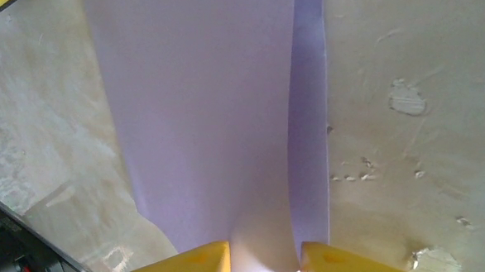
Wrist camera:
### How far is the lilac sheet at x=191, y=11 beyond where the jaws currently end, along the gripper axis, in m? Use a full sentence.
The fingertips would come level with the lilac sheet at x=191, y=11 after a forward move of 0.029 m.

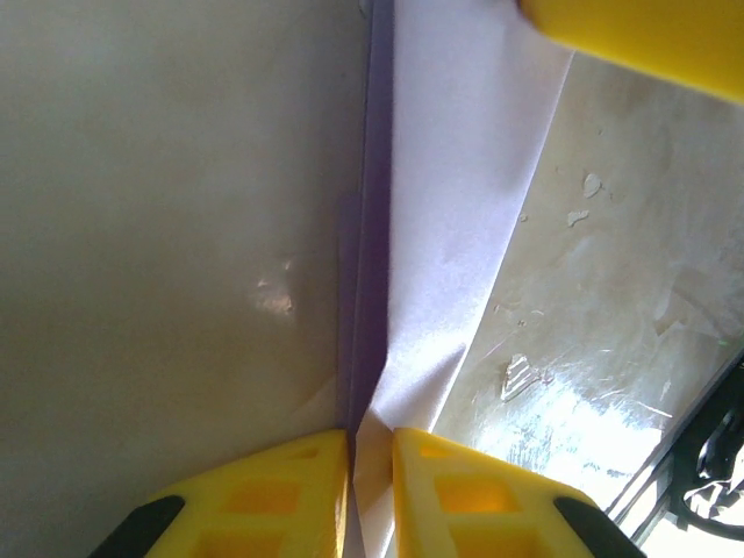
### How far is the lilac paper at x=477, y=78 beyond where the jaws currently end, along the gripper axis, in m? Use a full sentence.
The fingertips would come level with the lilac paper at x=477, y=78 after a forward move of 0.028 m.

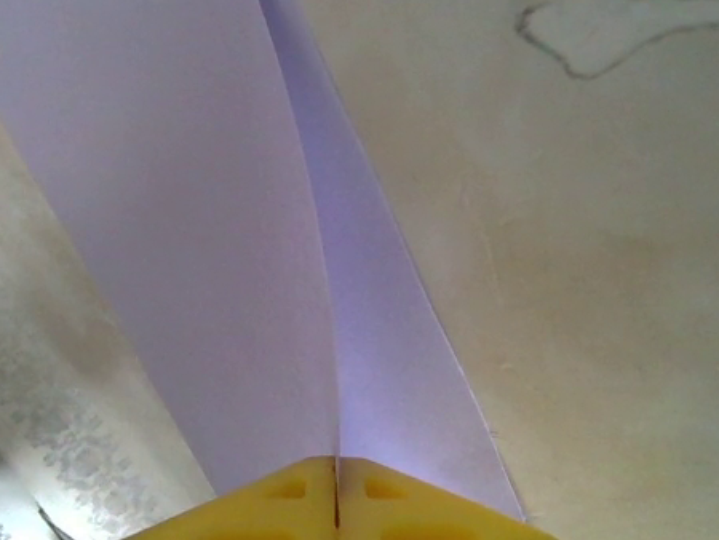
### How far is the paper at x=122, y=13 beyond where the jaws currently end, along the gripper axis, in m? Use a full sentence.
The fingertips would come level with the paper at x=122, y=13 after a forward move of 0.026 m.

